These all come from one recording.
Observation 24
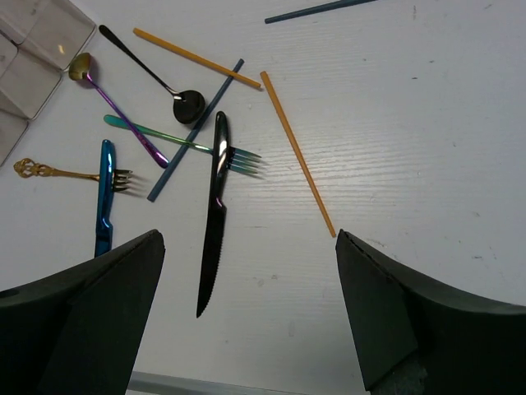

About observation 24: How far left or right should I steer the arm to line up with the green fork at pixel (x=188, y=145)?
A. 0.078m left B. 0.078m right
A
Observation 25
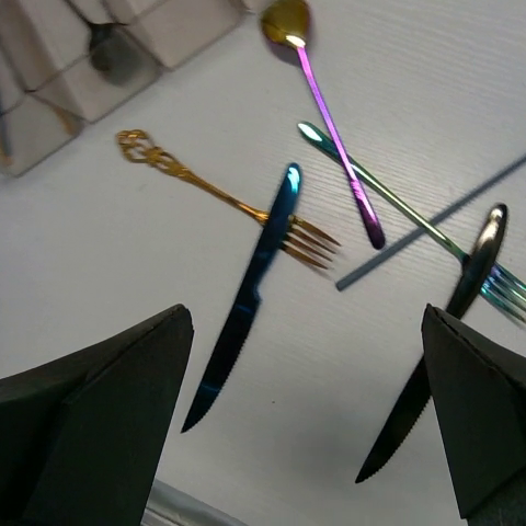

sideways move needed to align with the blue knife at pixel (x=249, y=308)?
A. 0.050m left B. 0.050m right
A
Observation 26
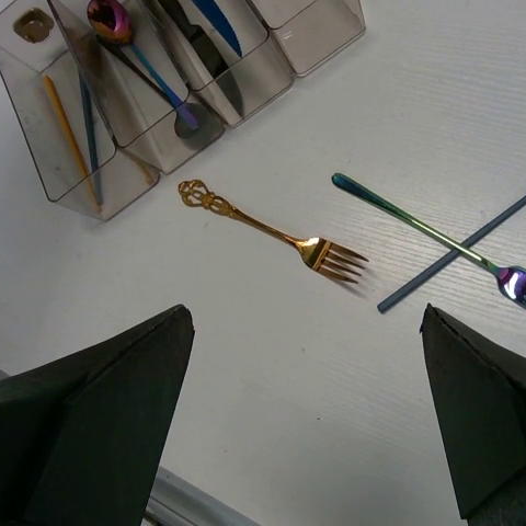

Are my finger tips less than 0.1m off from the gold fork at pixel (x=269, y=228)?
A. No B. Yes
A
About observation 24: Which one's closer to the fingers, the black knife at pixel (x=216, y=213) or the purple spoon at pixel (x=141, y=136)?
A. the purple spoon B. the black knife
B
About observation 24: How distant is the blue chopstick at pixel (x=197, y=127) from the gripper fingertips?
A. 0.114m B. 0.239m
B
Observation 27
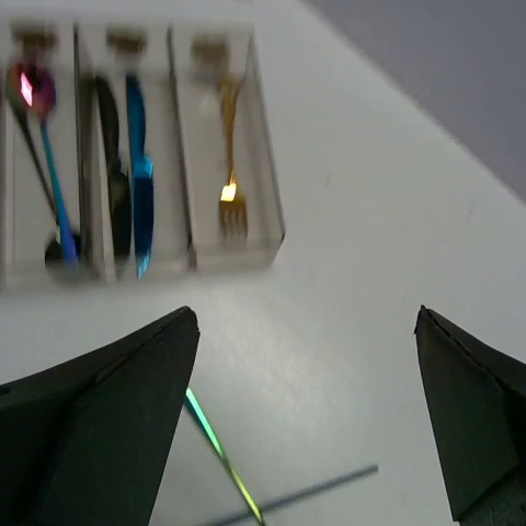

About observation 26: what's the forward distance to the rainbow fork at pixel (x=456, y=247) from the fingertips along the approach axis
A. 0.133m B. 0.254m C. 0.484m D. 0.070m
A
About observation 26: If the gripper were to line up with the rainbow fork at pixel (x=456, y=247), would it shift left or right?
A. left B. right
B
